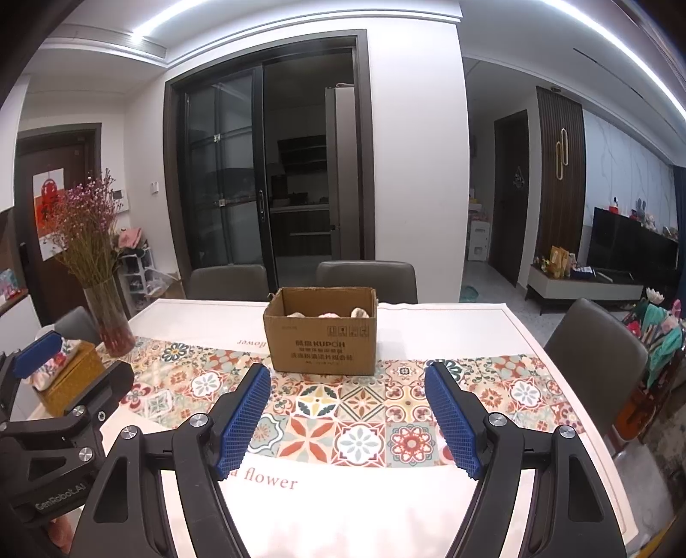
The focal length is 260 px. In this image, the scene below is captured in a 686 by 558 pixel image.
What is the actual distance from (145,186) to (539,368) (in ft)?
8.55

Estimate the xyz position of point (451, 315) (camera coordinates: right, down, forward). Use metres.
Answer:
(0.330, 0.063, 0.789)

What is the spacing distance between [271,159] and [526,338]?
3.83 metres

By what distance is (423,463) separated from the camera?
35.5 cm

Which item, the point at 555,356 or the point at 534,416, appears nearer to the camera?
the point at 534,416

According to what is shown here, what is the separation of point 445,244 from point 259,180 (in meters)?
1.30

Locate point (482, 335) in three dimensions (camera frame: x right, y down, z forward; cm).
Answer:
(38.6, 11.2, 67.9)

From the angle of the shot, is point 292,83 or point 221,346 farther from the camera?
point 292,83

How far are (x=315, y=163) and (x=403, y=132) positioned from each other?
244.1cm

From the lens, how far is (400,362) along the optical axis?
1.988 ft

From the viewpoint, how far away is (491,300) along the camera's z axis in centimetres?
244.2

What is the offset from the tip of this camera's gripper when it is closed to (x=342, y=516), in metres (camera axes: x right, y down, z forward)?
(-0.007, 0.279, 0.151)

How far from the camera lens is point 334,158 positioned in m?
1.65

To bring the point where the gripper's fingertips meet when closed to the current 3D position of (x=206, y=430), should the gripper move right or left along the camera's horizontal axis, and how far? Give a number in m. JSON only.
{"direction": "left", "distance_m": 0.049}

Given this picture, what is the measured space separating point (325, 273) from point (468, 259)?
10.529 feet

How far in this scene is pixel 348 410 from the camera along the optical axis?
1.560ft

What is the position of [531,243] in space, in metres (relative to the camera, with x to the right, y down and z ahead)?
(1.966, -0.560, 2.278)

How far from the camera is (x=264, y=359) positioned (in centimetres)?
62.5

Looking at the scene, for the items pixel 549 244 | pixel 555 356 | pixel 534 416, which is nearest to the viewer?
pixel 534 416

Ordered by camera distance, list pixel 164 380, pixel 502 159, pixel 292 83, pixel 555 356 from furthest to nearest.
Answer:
pixel 502 159, pixel 292 83, pixel 555 356, pixel 164 380

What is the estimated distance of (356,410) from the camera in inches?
18.69

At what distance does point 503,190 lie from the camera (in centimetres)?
285.8

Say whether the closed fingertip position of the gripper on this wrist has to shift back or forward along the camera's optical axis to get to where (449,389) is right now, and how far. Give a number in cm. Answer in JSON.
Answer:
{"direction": "back", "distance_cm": 3.1}

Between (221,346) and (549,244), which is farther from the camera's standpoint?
(549,244)

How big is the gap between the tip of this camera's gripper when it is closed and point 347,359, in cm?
42.7

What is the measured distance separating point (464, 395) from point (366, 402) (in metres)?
0.44

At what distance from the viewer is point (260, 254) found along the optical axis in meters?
1.87
